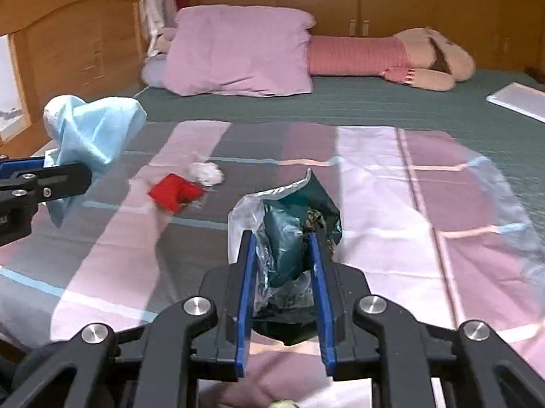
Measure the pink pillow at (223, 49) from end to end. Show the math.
Real size ~ 48.1 cm
Opposite edges: (169, 49), (306, 51)
Size in the image = sqrt((306 - 169)**2 + (51 - 49)**2) = 137 px
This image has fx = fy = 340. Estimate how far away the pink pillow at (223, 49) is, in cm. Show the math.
Depth = focal length * real size / size in the image = 340 * 48.1 / 137 = 119.4 cm
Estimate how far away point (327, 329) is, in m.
0.074
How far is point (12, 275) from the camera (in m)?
0.386
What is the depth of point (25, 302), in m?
0.348
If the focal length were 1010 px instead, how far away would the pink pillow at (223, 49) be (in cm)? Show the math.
Depth = focal length * real size / size in the image = 1010 * 48.1 / 137 = 354.6 cm
